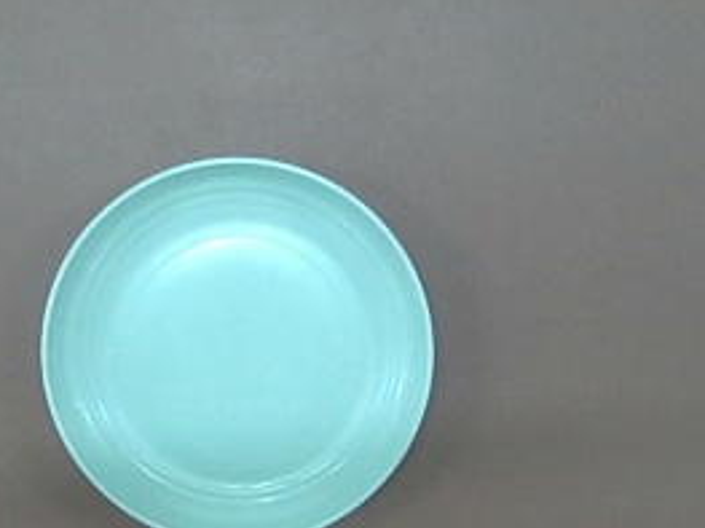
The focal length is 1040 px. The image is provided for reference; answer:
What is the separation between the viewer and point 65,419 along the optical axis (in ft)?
1.684

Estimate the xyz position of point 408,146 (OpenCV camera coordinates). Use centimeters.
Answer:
(2.7, -5.9, 54.6)

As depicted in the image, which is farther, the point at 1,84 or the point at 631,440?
the point at 631,440

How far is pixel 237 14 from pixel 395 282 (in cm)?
15.6

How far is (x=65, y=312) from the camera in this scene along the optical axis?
0.513 m

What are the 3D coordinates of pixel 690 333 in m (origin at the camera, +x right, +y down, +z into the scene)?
(0.175, 0.038, 0.563)

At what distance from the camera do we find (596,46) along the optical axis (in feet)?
1.813

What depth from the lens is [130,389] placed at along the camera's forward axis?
0.531 metres

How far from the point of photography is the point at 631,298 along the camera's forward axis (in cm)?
55.9

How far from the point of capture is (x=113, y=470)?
521 millimetres

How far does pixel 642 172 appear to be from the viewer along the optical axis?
557 millimetres

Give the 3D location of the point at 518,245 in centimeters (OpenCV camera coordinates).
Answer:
(8.4, -0.8, 55.3)

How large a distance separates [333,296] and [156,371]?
100mm

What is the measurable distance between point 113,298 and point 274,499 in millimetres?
134

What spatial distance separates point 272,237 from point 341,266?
3.9 centimetres

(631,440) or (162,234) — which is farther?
(631,440)

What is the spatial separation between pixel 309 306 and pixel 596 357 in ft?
0.504

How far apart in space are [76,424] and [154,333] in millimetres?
62

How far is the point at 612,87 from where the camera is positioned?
21.81 inches

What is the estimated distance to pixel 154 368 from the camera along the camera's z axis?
53.2 cm
